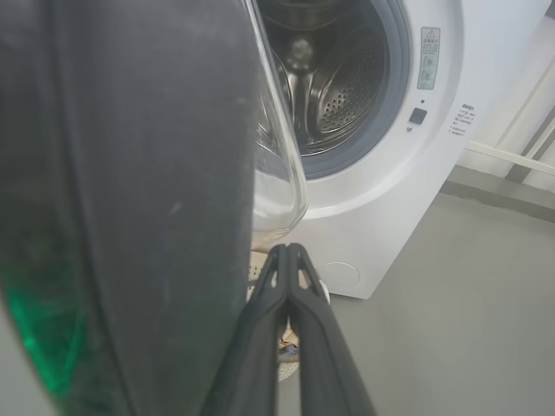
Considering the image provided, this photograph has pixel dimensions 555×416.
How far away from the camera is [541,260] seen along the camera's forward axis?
37.84 inches

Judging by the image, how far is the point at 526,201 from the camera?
1.217 meters

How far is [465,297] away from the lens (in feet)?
2.482

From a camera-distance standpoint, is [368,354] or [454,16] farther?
[368,354]

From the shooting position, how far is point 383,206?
0.506 metres

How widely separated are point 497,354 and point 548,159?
112.1cm

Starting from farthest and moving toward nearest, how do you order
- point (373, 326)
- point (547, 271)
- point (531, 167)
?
point (531, 167) → point (547, 271) → point (373, 326)

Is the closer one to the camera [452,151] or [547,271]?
[452,151]

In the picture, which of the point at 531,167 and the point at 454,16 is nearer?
the point at 454,16

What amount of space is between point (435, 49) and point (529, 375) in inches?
28.97

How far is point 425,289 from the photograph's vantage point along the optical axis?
75.5cm

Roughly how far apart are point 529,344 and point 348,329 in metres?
0.485

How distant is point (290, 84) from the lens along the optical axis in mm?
694

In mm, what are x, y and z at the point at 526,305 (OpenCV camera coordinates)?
(718, 284, 768)

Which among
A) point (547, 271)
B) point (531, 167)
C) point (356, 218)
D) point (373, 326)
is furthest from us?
point (531, 167)

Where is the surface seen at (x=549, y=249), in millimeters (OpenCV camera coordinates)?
(1061, 165, 1027)

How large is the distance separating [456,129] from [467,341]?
528 millimetres

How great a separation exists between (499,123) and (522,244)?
55.3 cm

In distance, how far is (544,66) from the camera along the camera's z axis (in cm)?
103.8

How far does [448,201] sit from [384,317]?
0.732 metres

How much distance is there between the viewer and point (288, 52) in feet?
2.147

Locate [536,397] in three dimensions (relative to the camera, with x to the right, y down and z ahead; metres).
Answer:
(0.555, 0.409, 0.560)

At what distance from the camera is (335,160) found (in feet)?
1.565
